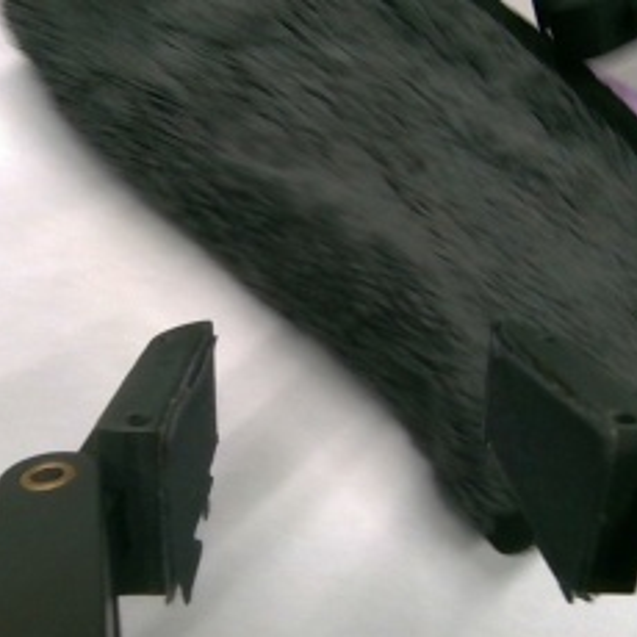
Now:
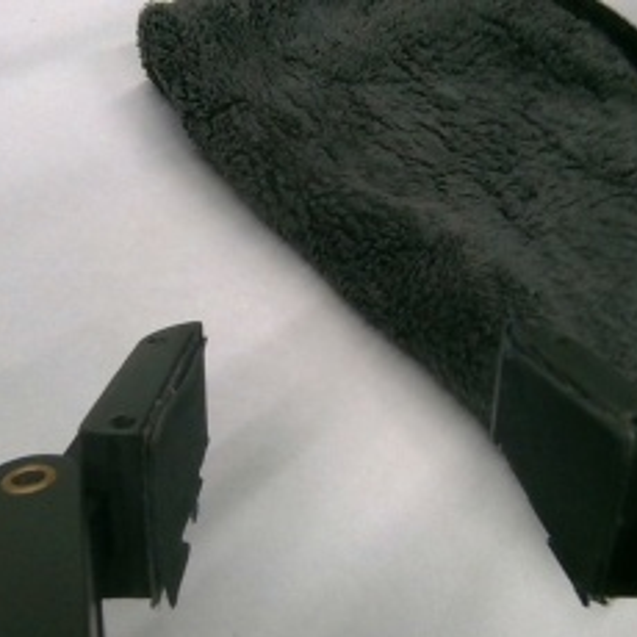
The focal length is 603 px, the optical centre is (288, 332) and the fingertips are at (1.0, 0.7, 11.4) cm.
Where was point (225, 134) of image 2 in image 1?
[94, 112]
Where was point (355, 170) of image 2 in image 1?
[234, 143]
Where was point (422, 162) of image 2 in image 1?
[306, 130]
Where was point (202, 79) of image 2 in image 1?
[61, 55]
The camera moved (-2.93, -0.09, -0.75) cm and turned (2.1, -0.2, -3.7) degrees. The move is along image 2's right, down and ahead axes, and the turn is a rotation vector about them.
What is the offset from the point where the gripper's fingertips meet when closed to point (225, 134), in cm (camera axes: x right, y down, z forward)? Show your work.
In image 1: (94, 112)
Lens distortion: small
Corrected for the turn = (94, 112) rotated by (-2.1, 0.2, 3.7) degrees = (112, 125)
Shift in x = 112 − 225 = -113 px
Pixels from centre = 112 − 288 = -176 px
Depth = (focal length × move right − pixels from centre × move ahead) / shift = (603 × (-2.93) − (-176) × (-0.75)) / (-113) = (-1766.79 − 132) / (-113) = -1898.79 / (-113) = 16.8 cm
Right of the camera = (x − centre x) × depth / focal length = (225 − 288) × 16.8 / 603 = -1.8 cm
Down from the camera = (y − centre y) × depth / focal length = (134 − 332) × 16.8 / 603 = -5.5 cm
Offset = (right, down, depth) − fingertips = (-1.8, -5.5, 16.8) − (1.0, 0.7, 11.4) = (-2.8, -6.2, 5.4) cm
Between the fingers? no
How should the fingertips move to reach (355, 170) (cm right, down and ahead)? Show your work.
In image 1: (234, 143)
Lens distortion: small
Corrected for the turn = (234, 143) rotated by (-2.1, 0.2, 3.7) degrees = (248, 164)
Shift in x = 248 − 355 = -107 px
Pixels from centre = 248 − 288 = -40 px
Depth = (focal length × move right − pixels from centre × move ahead) / shift = (603 × (-2.93) − (-40) × (-0.75)) / (-107) = (-1766.79 − 30) / (-107) = -1796.79 / (-107) = 16.8 cm
Right of the camera = (x − centre x) × depth / focal length = (355 − 288) × 16.8 / 603 = 1.9 cm
Down from the camera = (y − centre y) × depth / focal length = (170 − 332) × 16.8 / 603 = -4.5 cm
Offset = (right, down, depth) − fingertips = (1.9, -4.5, 16.8) − (1.0, 0.7, 11.4) = (0.9, -5.2, 5.4) cm
Between the fingers? no
